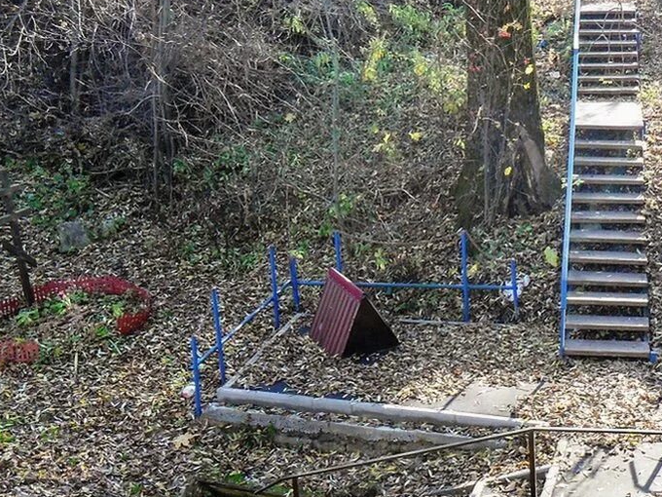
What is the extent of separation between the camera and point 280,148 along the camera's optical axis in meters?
14.1

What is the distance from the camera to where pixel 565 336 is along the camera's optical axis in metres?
9.29

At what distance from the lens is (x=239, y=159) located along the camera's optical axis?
1408 centimetres

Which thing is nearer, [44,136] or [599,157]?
[599,157]

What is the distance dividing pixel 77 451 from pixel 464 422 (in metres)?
4.00

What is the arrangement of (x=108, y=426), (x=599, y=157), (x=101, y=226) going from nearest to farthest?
(x=108, y=426), (x=599, y=157), (x=101, y=226)

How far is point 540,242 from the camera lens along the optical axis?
10933 mm

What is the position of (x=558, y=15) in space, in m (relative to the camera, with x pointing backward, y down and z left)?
(-17.38, -5.08, -4.95)

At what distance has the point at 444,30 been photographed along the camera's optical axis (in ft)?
51.5

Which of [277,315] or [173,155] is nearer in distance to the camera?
[277,315]

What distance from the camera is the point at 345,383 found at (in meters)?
9.11

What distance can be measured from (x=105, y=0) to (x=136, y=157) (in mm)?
2622

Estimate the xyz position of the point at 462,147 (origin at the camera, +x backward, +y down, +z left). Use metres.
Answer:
(-12.42, -1.55, -2.02)

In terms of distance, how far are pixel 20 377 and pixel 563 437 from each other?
21.0 ft

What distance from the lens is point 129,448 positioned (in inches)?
350

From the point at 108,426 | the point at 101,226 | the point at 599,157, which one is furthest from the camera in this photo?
the point at 101,226

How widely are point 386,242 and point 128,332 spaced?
3.76 meters

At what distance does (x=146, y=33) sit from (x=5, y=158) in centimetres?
326

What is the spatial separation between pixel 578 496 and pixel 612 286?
4.19 metres

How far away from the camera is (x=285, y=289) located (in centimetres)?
1167

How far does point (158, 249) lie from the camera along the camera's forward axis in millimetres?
13151

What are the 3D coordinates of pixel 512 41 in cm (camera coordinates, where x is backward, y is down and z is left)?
(-1089, -281, -246)

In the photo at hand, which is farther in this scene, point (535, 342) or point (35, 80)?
point (35, 80)
